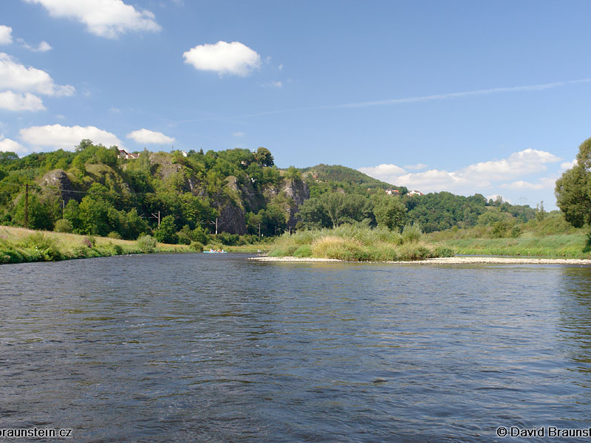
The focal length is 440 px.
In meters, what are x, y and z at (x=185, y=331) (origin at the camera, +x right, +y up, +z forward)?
(-2.80, -2.78, 11.00)

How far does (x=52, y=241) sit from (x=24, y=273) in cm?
2150

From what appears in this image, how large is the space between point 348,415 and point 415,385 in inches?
69.7

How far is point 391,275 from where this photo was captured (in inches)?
1135

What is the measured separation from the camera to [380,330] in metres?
11.3

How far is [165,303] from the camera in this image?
1579cm

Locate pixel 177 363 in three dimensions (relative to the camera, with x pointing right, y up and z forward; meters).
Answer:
(-2.18, -2.63, 8.02)

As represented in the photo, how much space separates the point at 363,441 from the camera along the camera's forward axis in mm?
4917

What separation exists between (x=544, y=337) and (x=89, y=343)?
10.6 meters

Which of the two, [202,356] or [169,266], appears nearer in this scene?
[202,356]

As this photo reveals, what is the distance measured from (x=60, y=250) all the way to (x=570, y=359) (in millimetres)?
48384

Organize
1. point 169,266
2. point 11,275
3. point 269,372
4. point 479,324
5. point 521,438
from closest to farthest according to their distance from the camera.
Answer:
point 521,438 < point 269,372 < point 479,324 < point 11,275 < point 169,266

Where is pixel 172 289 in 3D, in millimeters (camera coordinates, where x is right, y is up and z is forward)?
(-5823, -3241, 20549)

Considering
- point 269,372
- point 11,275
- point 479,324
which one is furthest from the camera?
point 11,275

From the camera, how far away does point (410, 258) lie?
49407mm

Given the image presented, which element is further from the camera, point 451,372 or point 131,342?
point 131,342

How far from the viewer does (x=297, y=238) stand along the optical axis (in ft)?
189

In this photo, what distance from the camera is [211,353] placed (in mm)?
8867

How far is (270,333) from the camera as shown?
1086 cm

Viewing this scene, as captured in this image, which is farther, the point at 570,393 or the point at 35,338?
the point at 35,338

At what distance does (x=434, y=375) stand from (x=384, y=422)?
95.7 inches

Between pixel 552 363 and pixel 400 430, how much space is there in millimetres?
4818

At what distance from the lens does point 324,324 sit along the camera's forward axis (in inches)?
476
